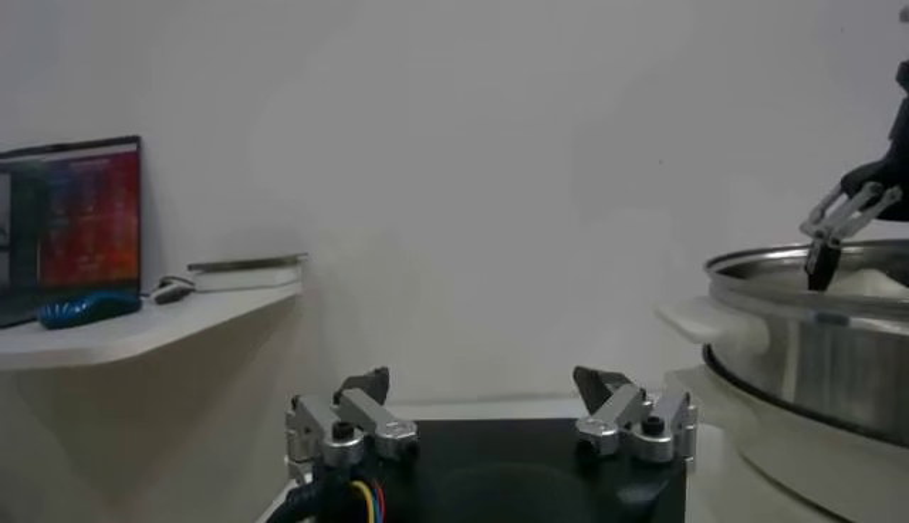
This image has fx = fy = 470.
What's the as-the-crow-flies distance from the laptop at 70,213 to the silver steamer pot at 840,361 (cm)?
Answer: about 95.1 cm
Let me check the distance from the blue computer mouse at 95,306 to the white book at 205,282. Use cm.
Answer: about 17.6 cm
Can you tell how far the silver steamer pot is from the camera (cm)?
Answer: about 24.1 cm
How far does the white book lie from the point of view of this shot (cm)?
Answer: about 66.4 cm
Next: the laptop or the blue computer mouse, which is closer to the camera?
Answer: the blue computer mouse
